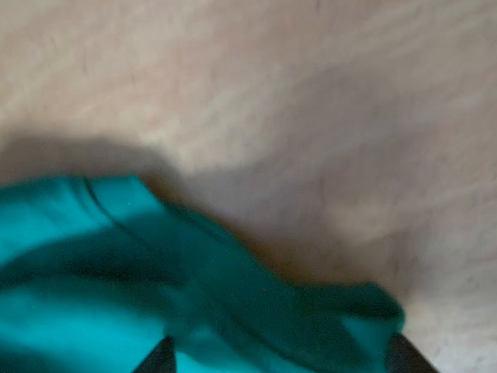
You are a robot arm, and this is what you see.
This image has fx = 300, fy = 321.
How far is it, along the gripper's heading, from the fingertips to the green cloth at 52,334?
0.8 in
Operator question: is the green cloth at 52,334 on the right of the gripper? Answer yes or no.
no
